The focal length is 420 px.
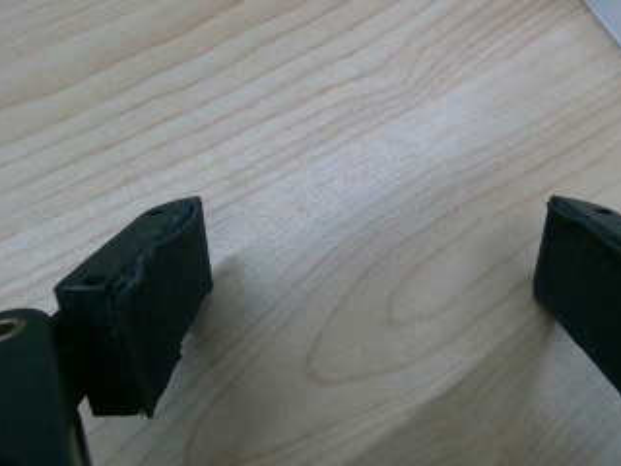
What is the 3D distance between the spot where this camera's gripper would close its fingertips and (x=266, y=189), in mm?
34

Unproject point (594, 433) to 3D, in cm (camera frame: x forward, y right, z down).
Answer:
(8.5, 6.1, 4.3)

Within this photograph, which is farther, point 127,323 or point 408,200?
point 408,200

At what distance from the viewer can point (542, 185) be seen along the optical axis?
0.110 m

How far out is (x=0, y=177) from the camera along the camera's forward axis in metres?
0.121

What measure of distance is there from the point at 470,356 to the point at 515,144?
62 mm

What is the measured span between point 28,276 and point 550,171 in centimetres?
13.9

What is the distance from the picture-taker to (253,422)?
92 mm

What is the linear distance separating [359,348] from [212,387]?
3.4 centimetres

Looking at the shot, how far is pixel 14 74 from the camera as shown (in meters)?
0.136

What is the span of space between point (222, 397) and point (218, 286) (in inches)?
1.01

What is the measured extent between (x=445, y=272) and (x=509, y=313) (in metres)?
0.018

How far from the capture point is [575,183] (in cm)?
11.0

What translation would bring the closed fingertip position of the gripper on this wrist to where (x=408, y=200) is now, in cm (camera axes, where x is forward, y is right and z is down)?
(0.0, 0.7, -1.1)

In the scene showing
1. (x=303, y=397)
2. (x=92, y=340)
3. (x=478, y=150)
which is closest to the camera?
(x=92, y=340)

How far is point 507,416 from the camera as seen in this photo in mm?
88

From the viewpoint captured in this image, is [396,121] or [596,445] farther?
[396,121]

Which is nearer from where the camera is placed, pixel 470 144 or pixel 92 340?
pixel 92 340

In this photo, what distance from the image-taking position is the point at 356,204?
111mm

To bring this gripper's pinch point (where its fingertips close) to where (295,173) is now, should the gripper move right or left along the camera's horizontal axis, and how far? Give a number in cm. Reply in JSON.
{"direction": "left", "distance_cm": 2.3}

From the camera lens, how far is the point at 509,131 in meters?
0.118

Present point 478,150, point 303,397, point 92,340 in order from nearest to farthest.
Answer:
1. point 92,340
2. point 303,397
3. point 478,150

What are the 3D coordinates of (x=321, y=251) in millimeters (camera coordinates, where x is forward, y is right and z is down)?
(107, 3, 5)

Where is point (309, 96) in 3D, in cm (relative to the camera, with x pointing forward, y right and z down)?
(12.7, 0.0, -4.1)

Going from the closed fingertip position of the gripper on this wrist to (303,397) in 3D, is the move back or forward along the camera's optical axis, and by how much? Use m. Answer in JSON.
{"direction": "back", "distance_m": 0.017}

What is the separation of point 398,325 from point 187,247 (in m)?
0.050

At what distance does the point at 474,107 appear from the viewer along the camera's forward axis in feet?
0.400
